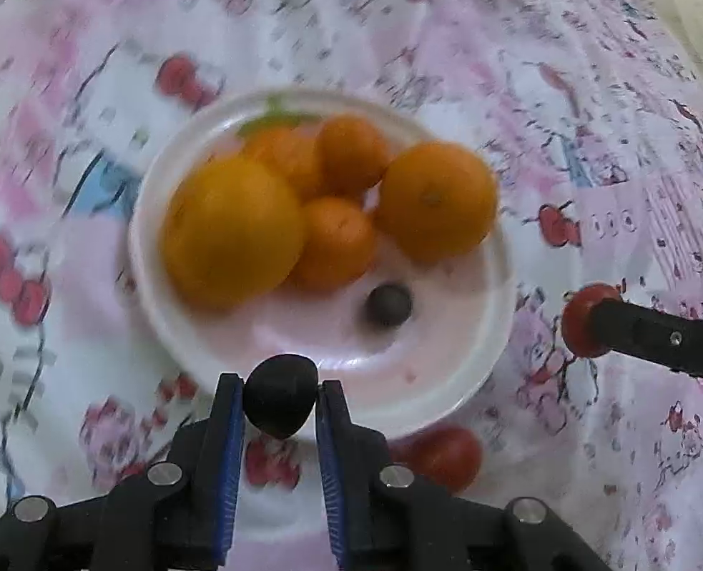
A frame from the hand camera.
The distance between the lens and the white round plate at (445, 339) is 22.4 cm.
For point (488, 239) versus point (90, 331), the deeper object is point (488, 239).
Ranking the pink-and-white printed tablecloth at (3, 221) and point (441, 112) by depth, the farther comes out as point (441, 112).
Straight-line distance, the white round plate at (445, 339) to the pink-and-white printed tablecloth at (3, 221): 22.5 cm.
